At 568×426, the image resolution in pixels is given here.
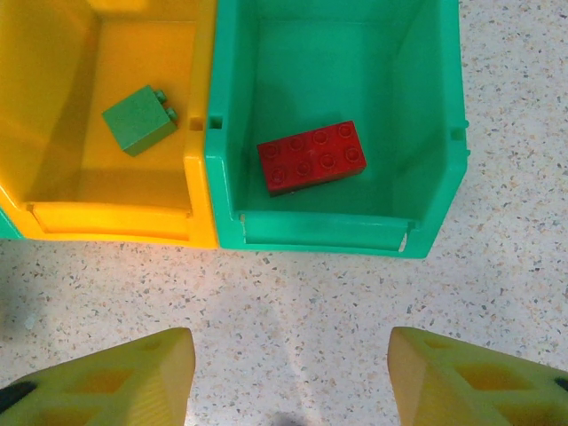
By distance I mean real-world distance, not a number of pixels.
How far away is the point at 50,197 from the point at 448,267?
258 mm

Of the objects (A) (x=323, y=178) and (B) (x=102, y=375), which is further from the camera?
(A) (x=323, y=178)

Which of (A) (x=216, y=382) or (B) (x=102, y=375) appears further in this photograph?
(A) (x=216, y=382)

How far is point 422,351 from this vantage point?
7.4 cm

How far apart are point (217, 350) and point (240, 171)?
117mm

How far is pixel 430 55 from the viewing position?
0.182 metres

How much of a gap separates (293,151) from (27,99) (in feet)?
0.514

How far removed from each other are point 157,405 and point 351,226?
0.140 meters

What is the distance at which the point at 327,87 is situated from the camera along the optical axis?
9.67 inches

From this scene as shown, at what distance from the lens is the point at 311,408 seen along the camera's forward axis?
8.57 inches

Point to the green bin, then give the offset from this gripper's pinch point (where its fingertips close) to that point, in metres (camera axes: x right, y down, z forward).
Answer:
[448, 106], offset (0.075, -0.086, 0.069)

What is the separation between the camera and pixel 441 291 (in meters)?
0.225

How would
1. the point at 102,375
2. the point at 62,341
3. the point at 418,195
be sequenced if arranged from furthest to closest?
the point at 62,341 → the point at 418,195 → the point at 102,375

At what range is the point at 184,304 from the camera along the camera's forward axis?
0.759ft

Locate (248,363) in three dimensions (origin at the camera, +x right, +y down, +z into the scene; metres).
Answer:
(-0.024, 0.095, 0.224)

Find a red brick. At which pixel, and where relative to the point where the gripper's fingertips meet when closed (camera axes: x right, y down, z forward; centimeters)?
(312, 157), offset (1.6, -7.2, 12.5)

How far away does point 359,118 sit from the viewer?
24.1cm

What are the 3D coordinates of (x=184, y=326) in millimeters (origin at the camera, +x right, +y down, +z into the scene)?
(-67, 73, 230)

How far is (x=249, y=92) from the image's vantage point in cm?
22.4
